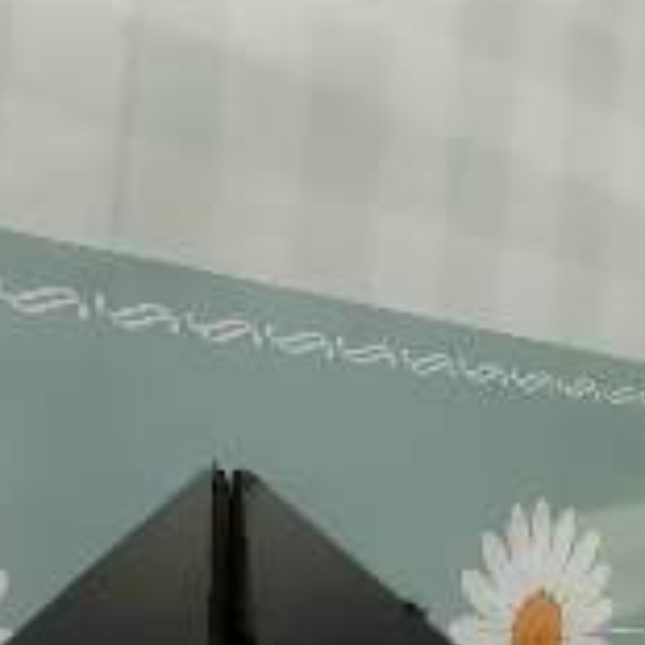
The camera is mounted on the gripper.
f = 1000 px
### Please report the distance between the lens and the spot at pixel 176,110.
33.6 centimetres

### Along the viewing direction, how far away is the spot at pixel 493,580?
42.8 centimetres

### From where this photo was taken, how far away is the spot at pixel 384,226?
39.7 centimetres

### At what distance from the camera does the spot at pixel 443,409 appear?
41.4 centimetres

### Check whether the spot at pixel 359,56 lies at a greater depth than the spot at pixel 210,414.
yes

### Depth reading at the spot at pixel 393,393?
39.6 centimetres

